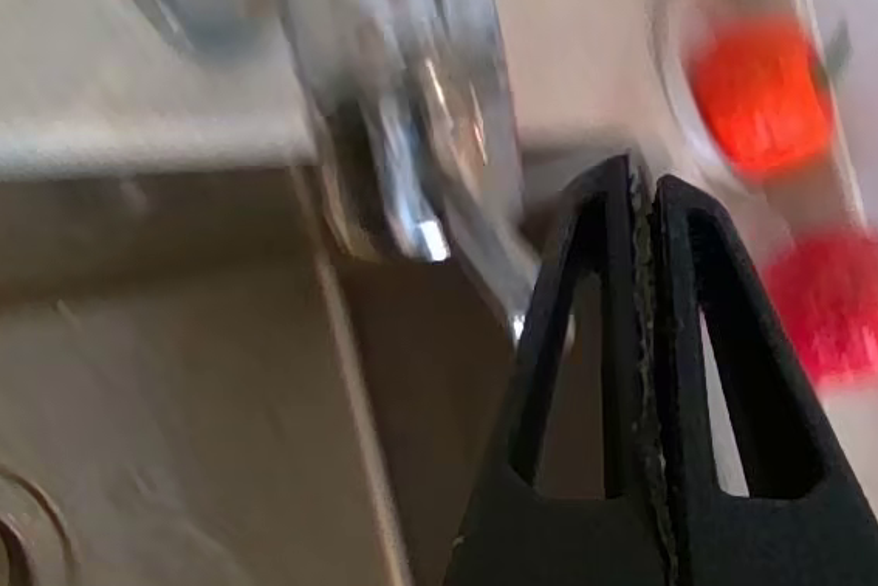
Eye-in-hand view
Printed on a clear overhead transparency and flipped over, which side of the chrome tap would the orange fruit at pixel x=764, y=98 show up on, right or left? left
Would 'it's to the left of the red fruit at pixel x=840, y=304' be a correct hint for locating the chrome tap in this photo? yes
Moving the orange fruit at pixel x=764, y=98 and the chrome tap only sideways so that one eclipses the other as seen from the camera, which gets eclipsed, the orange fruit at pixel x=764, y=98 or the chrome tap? the orange fruit
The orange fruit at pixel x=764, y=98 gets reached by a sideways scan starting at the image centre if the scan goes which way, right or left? right
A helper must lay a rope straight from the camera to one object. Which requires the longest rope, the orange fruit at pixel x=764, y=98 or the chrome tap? the orange fruit
